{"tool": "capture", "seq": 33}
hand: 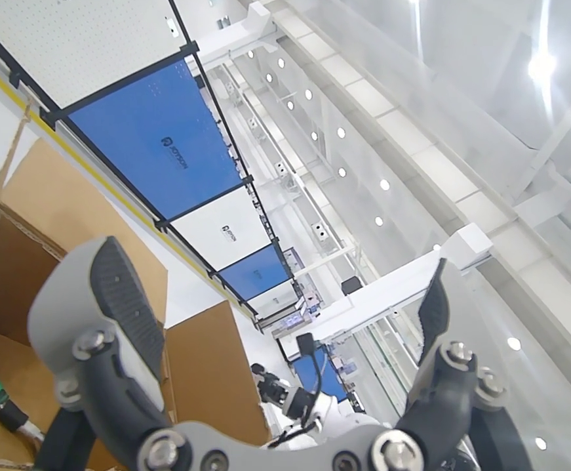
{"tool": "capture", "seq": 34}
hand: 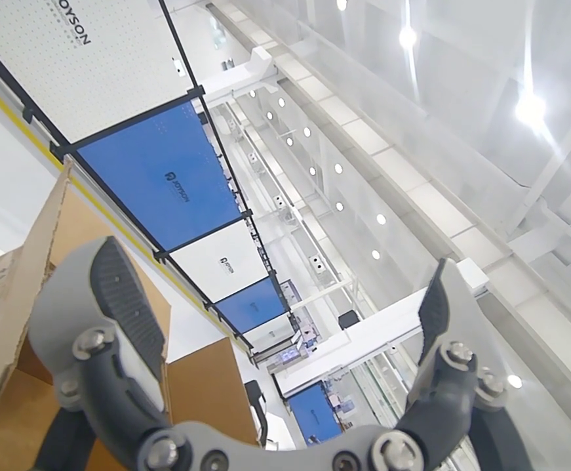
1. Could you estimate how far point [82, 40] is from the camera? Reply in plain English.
The distance between the camera and point [82, 40] comes out to 191 cm.
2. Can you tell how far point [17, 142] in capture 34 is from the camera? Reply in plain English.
From where the picture was taken, point [17, 142] in capture 34 is about 186 cm away.
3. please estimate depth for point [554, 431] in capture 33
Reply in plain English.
Point [554, 431] in capture 33 lies at roughly 459 cm from the camera.
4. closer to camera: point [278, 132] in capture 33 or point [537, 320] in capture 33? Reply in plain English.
When point [278, 132] in capture 33 and point [537, 320] in capture 33 are compared by distance to the camera, the closer is point [537, 320] in capture 33.
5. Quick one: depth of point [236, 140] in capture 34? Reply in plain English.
Point [236, 140] in capture 34 has a depth from the camera of 810 cm.
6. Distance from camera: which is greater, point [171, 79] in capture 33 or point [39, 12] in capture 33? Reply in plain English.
Looking at point [171, 79] in capture 33 and point [39, 12] in capture 33, the one further back is point [171, 79] in capture 33.
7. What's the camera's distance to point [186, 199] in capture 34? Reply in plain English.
From the lens, point [186, 199] in capture 34 is about 312 cm away.
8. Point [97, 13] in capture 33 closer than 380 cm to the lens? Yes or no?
yes
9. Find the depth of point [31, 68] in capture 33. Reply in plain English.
Point [31, 68] in capture 33 sits 192 cm from the camera.
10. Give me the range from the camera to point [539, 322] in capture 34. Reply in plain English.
In camera coordinates, point [539, 322] in capture 34 has a depth of 445 cm.
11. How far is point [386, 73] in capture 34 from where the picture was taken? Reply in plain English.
Point [386, 73] in capture 34 is at a depth of 575 cm.
